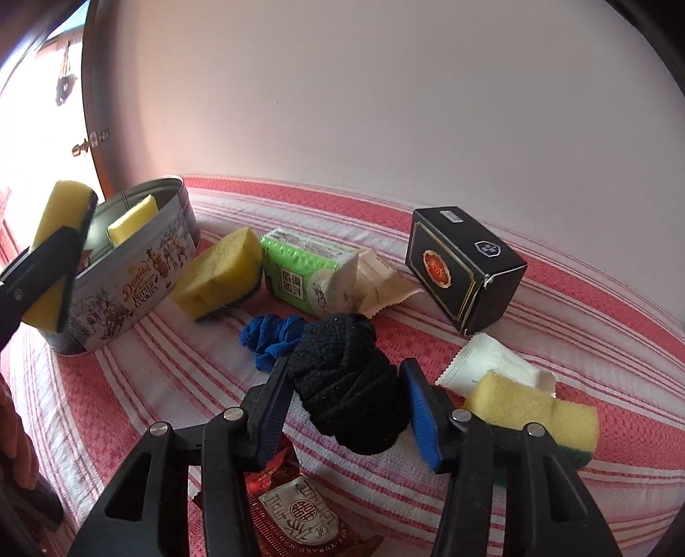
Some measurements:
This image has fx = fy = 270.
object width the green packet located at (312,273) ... 0.070 meters
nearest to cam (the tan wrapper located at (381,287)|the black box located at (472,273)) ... The black box
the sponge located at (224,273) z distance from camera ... 0.168 meters
